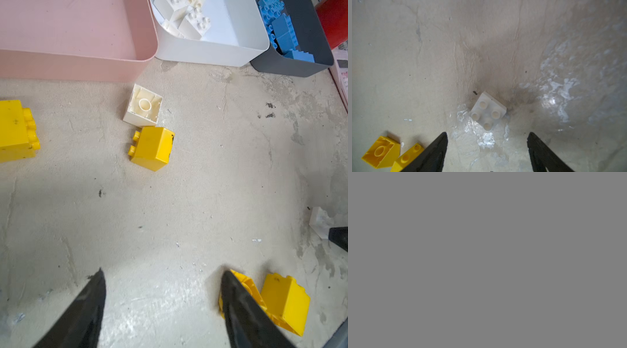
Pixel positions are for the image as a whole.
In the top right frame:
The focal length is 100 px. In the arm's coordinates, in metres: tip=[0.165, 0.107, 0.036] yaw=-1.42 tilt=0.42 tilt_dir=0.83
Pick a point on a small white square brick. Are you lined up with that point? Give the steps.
Small white square brick: pixel (488, 110)
Where the gripper would land: (489, 133)
Gap right in the image ≈ -0.001 m
Gap up in the image ≈ 0.024 m
Image right, in the arm's axes = (cos(yaw), sin(yaw)) = (cos(-1.42), sin(-1.42)) = (0.150, -0.989)
Image up, in the arm's axes = (-sin(yaw), cos(yaw)) = (0.989, 0.150)
Move = gap right × image right + gap up × image up = -0.001 × (0.150, -0.989) + 0.024 × (0.989, 0.150) = (0.024, 0.005) m
Goal = tip + move = (0.165, 0.107) + (0.024, 0.005) = (0.189, 0.112) m
Length of the move = √(0.024² + 0.005²) = 0.025 m
Lined up (within 0.02 m)? 0.025 ≥ 0.02, so no
